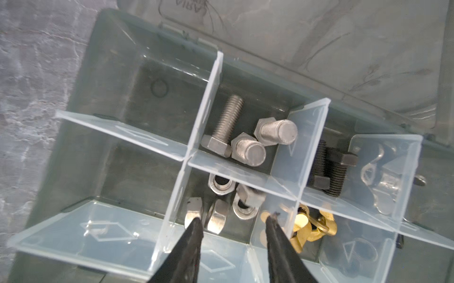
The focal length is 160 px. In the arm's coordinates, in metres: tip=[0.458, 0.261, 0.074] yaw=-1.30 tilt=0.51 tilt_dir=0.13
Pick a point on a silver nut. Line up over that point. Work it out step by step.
Silver nut: pixel (221, 189)
Spot straight below the gripper: (226, 200)
Gap right in the picture ≈ -0.005 m
Gap up in the picture ≈ 0.009 m
Picture right, in the arm's axes = (cos(yaw), sin(yaw)) = (cos(-1.30), sin(-1.30)) = (0.267, -0.964)
Picture up, in the arm's axes = (-sin(yaw), cos(yaw)) = (0.964, 0.267)
Move = gap right * picture right + gap up * picture up = -0.005 * (0.267, -0.964) + 0.009 * (0.964, 0.267) = (0.007, 0.007) m
Target = tip + move = (0.458, 0.261) + (0.007, 0.007) = (0.465, 0.268) m
Length of the move = sqrt(0.007^2 + 0.007^2) = 0.010 m
Lined up before moving (within 0.02 m)? 0.010 < 0.02, so yes
